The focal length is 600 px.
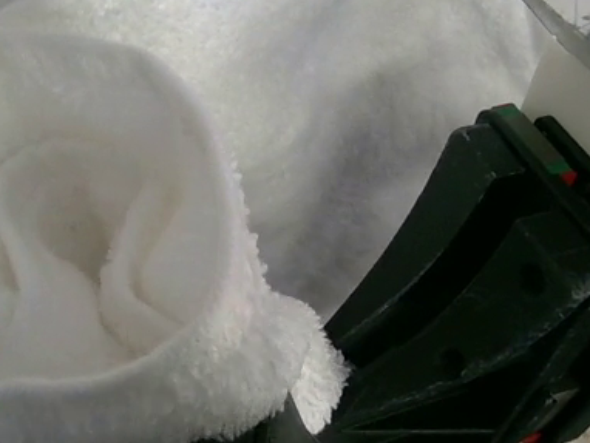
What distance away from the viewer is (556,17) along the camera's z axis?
0.347 ft

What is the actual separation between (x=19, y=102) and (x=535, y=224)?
10.9cm

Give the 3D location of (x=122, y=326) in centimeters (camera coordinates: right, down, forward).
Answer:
(-3.3, 2.0, 11.3)

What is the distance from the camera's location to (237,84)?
0.19m

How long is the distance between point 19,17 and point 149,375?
3.16 inches

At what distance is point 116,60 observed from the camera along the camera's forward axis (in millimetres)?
117

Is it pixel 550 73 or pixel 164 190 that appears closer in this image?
pixel 164 190

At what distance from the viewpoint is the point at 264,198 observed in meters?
0.21

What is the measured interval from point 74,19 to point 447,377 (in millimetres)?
122

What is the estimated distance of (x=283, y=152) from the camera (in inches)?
8.26

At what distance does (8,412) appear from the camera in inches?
3.88

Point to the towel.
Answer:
[71,261]

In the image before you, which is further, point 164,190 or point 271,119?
point 271,119

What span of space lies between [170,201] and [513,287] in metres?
0.08

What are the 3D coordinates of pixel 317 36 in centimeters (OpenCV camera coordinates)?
(0.7, -6.1, 20.6)

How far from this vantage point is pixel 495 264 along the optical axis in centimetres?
13.7

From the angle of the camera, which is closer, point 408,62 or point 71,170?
point 71,170

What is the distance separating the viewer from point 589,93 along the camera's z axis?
0.13m
